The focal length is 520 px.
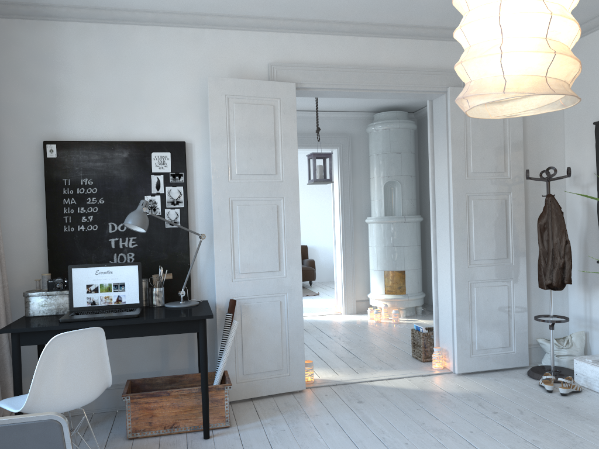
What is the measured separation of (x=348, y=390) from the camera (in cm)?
397

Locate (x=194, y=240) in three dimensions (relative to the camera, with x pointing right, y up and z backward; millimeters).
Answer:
(-775, -48, -3826)

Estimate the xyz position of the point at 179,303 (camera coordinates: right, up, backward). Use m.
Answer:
(-0.81, -0.47, -3.49)

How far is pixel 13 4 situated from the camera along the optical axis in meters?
3.45

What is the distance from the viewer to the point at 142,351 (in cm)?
375

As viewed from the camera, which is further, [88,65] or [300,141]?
[300,141]

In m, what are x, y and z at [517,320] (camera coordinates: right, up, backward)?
(1.83, -0.73, -4.35)

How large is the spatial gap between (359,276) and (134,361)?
163 inches

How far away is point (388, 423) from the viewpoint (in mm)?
3289

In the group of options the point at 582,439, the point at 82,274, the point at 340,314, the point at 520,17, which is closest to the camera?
the point at 520,17

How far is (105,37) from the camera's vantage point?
3671 millimetres

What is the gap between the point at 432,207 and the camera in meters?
4.55

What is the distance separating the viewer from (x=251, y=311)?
3790 mm

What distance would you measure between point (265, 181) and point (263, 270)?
0.66 metres

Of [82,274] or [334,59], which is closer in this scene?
[82,274]

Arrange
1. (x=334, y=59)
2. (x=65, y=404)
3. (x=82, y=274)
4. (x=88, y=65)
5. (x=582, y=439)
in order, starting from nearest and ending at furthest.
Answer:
(x=65, y=404) → (x=582, y=439) → (x=82, y=274) → (x=88, y=65) → (x=334, y=59)

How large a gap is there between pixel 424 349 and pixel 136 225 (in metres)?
2.89

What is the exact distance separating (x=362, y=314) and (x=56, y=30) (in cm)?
507

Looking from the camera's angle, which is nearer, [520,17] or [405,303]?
[520,17]

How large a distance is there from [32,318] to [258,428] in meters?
1.55

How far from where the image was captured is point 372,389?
3.96 m

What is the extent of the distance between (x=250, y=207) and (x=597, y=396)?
110 inches

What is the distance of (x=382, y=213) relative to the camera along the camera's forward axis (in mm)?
6899
